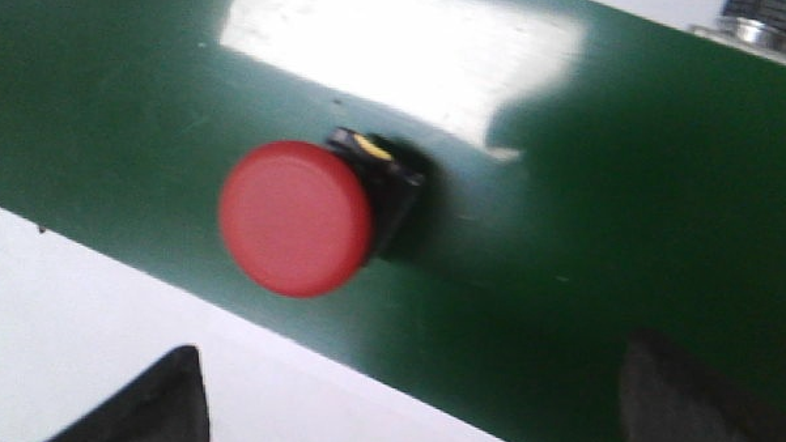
[request] gripper pushed 5.5 centimetres where it points... still short of the red button at (294, 204)? True or false?
[reply] False
[request] Is the red button at (294, 204) right of the gripper or left of it?
[reply] left
[request] Vertically, in the tool's frame, how far is it from the tool tip's line to the red button at (294, 204) in cm? Leave out the unit. Positive means up.
[reply] +2.2
